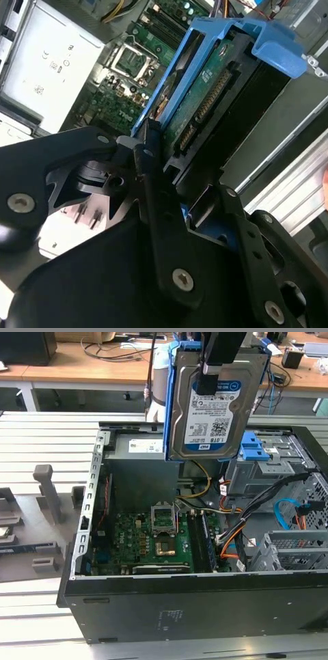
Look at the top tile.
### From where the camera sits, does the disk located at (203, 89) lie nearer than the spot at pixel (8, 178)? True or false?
false

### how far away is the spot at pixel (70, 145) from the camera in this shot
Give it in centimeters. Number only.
9.9

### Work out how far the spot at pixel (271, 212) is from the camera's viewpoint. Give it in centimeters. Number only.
60.4

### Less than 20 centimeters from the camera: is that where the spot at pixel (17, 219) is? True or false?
true

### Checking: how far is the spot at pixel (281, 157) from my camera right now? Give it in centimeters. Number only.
33.6

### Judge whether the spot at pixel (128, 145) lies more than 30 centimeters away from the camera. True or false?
false

